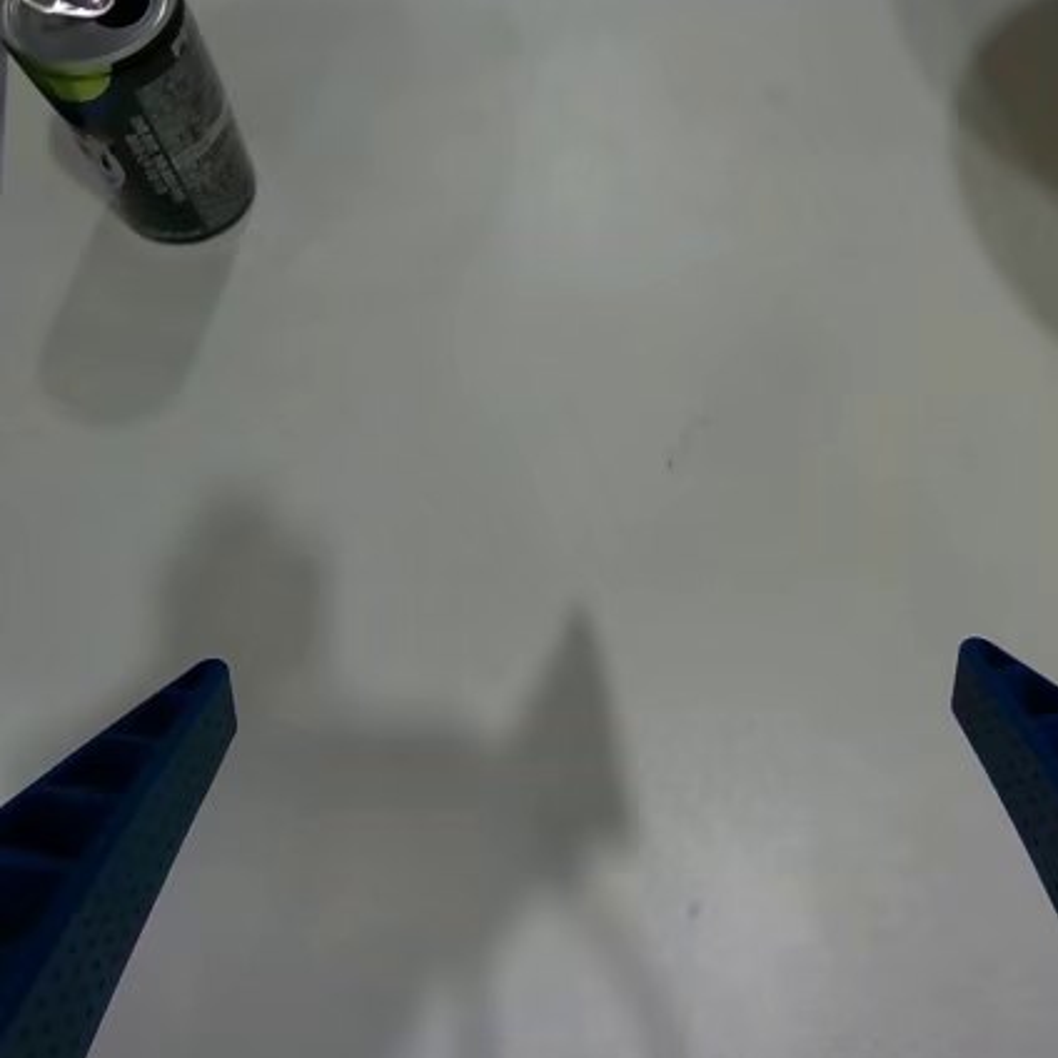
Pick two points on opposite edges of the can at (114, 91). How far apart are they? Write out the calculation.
True size ≈ 4.6 cm
Opposite edges: (65, 119), (203, 42)
Size in the image = √((203 − 65)² + (119 − 42)²) = 158 px
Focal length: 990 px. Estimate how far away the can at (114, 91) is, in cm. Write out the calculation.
Distance from the camera = focal length × true size ÷ size in the image = 990 × 4.6 ÷ 158 = 28.8 cm
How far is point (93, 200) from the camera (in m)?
0.363
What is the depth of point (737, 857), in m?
0.310
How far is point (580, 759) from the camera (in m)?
0.316
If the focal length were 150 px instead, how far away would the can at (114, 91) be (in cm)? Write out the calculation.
Distance from the camera = focal length × true size ÷ size in the image = 150 × 4.6 ÷ 158 = 4.4 cm
